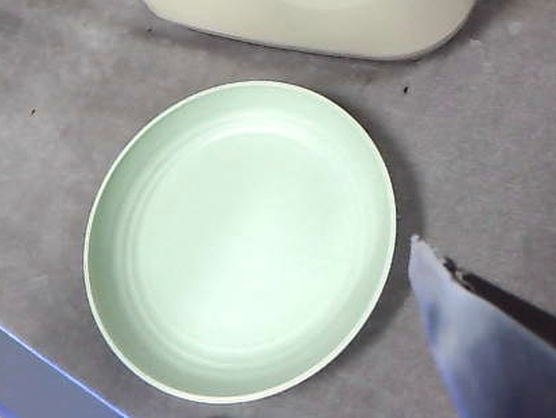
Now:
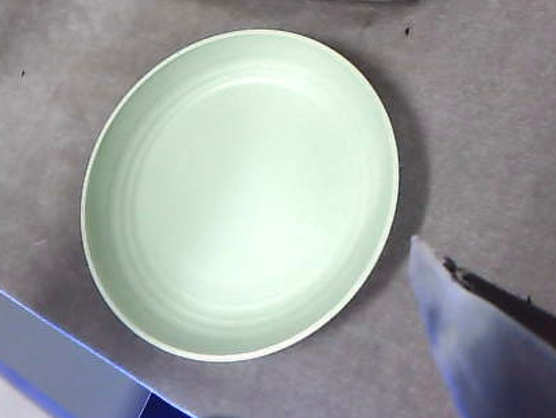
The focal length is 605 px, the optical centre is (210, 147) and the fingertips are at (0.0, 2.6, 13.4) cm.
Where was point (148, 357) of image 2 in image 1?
[143, 398]
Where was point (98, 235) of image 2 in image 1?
[100, 272]
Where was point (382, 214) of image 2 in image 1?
[379, 263]
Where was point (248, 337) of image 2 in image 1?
[244, 380]
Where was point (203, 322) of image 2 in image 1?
[200, 364]
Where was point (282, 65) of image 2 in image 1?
[285, 116]
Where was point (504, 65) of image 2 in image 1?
[496, 126]
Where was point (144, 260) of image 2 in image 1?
[144, 300]
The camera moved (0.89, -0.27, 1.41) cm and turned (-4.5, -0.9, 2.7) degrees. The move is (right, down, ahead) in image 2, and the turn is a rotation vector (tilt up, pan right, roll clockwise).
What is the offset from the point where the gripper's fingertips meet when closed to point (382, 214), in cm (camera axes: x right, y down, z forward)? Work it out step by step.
Match in image 1: (379, 263)
Lens distortion: small
Corrected for the turn = (379, 263) rotated by (4.5, 0.9, -2.7) degrees = (391, 207)
Parallax in x = 391 − 382 = 9 px, too small to triangulate
Depth by eye ≈ 32.0 cm
Right of the camera = (x − centre x) × depth ÷ focal length = (382 − 210) × 32.0 ÷ 605 = 9.1 cm
Down from the camera = (y − centre y) × depth ÷ focal length = (214 − 147) × 32.0 ÷ 605 = 3.5 cm
Offset = (right, down, depth) − fingertips = (9.1, 3.5, 32.0) − (0.0, 2.6, 13.4) = (9.1, 0.9, 18.6) cm
If I closed now, would that point be between the fingertips? no
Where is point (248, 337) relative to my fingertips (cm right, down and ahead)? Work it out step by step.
Match in image 1: (244, 380)
Lens distortion: small
Corrected for the turn = (244, 380) rotated by (4.5, 0.9, -2.7) degrees = (262, 325)
Parallax in x = 262 − 248 = 14 px
Pixels from centre = 262 − 210 = 52 px
Depth = (focal length × move right − pixels from centre × move ahead) ÷ parallax = (605 × 0.89 − 52 × 1.41) ÷ 14 = (538.45 − 73.32) ÷ 14 = 465.13 ÷ 14 = 33.2 cm
Right of the camera = (x − centre x) × depth ÷ focal length = (248 − 210) × 33.2 ÷ 605 = 2.1 cm
Down from the camera = (y − centre y) × depth ÷ focal length = (337 − 147) × 33.2 ÷ 605 = 10.4 cm
Offset = (right, down, depth) − fingertips = (2.1, 10.4, 33.2) − (0.0, 2.6, 13.4) = (2.1, 7.8, 19.8) cm
If I closed now, would that point be between the fingertips? no
